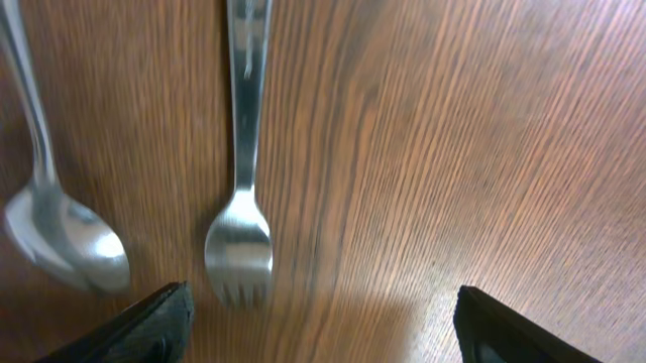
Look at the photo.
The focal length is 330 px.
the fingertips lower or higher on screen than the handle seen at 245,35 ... Lower.
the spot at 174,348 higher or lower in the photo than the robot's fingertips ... Lower.
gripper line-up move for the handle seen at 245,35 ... Left 24 mm; up 70 mm.
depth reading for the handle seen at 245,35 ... 106 mm.
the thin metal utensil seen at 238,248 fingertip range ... 61 mm.
